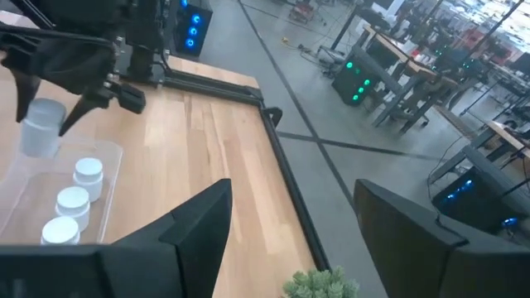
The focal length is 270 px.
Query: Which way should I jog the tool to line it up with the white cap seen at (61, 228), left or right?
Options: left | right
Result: left
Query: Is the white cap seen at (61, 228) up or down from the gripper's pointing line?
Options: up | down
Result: down
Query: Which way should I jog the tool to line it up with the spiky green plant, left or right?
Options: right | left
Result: right
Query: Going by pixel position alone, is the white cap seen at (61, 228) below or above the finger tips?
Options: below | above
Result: below
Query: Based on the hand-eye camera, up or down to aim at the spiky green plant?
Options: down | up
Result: down
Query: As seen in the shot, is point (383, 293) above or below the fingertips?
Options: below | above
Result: below
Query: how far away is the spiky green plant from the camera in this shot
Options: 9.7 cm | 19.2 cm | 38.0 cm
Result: 38.0 cm
